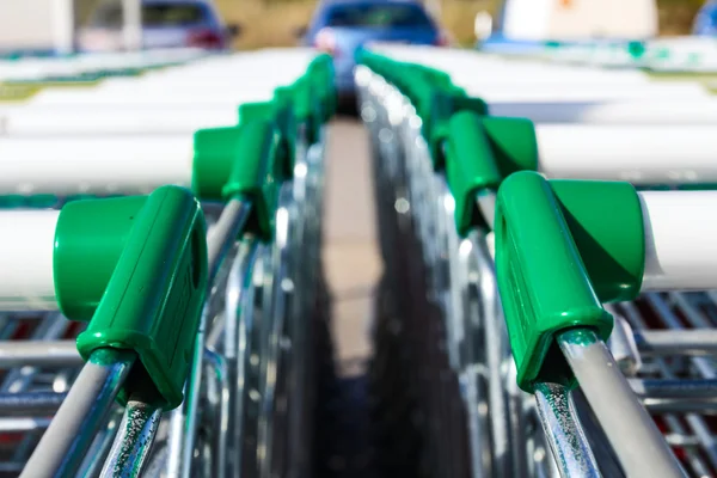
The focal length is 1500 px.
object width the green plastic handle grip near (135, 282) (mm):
61
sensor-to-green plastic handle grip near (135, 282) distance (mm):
565
